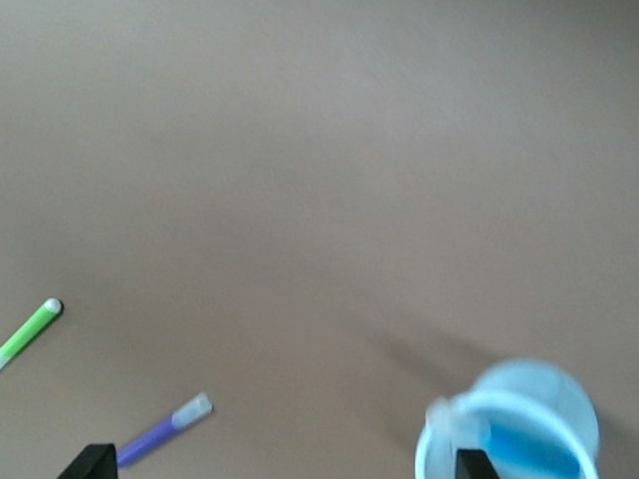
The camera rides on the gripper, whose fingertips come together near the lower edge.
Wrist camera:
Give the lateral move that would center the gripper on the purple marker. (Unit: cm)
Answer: 10 left
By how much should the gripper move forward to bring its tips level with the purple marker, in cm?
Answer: 31
